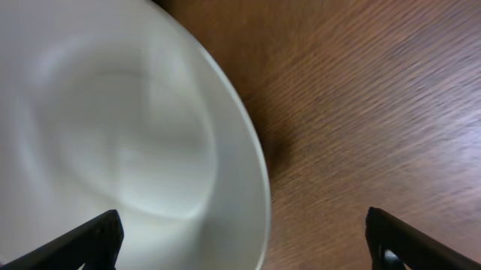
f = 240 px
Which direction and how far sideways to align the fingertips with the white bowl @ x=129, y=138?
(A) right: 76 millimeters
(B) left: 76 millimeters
(B)
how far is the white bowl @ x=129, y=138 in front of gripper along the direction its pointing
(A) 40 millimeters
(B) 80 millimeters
(B)
